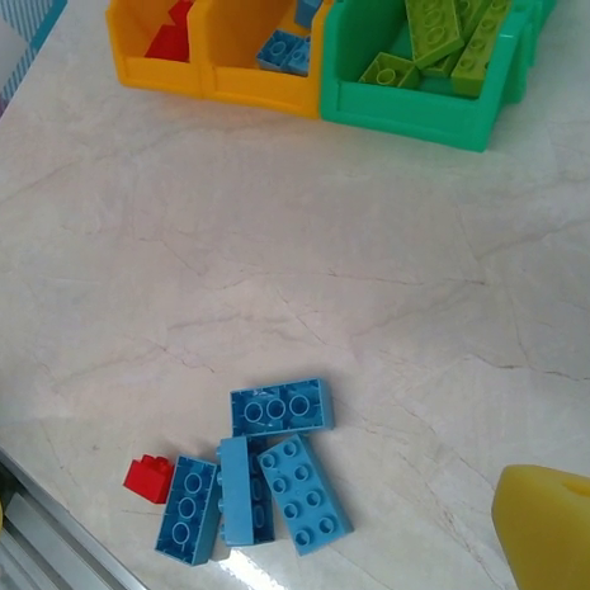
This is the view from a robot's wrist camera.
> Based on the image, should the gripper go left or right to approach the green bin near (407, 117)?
right
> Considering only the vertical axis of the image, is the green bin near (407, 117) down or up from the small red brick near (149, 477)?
up
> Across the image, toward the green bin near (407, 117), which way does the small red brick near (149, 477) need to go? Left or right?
right
